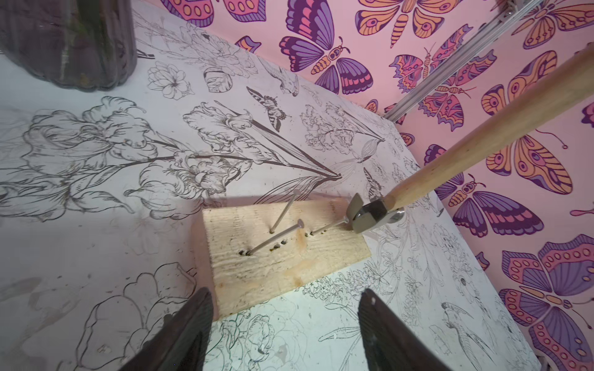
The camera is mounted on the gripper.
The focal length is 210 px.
How far is the thin nail located at (281,235) from the end effector fingertips? -> About 3.3 inches
How far laterally do the gripper fingers have to travel to be aligned with the wood block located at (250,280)? -> Left 1.2 inches
How far to go forward till I'm level with the wood block? -> About 2.1 inches
